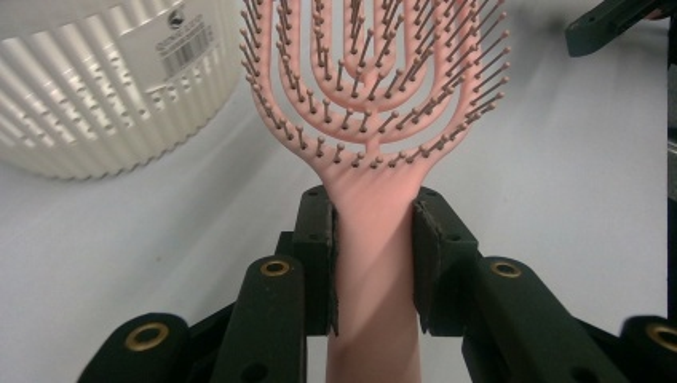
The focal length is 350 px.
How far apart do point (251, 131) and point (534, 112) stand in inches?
7.53

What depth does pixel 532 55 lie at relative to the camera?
0.272 meters

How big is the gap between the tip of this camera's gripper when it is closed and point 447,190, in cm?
10.1

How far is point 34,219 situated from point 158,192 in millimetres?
58

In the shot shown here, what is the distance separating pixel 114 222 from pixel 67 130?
0.160 feet

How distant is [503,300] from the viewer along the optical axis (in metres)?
0.061

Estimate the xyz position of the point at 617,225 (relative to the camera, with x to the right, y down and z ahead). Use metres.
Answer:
(0.160, 0.019, 0.197)

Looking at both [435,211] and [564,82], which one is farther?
[564,82]

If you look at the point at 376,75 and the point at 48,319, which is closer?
the point at 376,75

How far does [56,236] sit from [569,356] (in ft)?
0.674

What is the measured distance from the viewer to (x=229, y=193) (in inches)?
7.32

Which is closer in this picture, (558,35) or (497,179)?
(497,179)

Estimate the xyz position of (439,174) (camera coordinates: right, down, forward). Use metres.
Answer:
(0.060, -0.010, 0.205)

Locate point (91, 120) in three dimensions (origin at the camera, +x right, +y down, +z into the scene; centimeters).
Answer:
(-10.5, -3.0, 14.6)

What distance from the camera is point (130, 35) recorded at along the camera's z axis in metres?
0.129

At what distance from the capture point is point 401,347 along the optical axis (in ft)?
0.288

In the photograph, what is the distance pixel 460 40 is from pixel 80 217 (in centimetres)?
18.8

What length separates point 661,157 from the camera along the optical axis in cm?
22.8

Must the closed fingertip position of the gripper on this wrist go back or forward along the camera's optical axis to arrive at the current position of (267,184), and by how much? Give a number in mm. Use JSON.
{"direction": "forward", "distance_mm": 78}

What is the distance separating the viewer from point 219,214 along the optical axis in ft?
0.588

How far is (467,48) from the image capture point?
8.6 centimetres

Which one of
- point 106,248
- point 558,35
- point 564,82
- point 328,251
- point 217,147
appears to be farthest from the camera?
point 558,35

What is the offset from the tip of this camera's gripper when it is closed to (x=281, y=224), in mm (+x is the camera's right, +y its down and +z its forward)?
(-39, 9, 66)

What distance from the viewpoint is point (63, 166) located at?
0.169 meters

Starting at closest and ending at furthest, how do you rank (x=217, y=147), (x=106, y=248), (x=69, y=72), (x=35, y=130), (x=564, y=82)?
(x=69, y=72)
(x=35, y=130)
(x=106, y=248)
(x=217, y=147)
(x=564, y=82)

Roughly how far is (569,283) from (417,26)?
161mm

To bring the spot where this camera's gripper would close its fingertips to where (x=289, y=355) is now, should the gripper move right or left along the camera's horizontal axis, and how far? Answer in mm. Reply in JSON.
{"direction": "left", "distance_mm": 17}
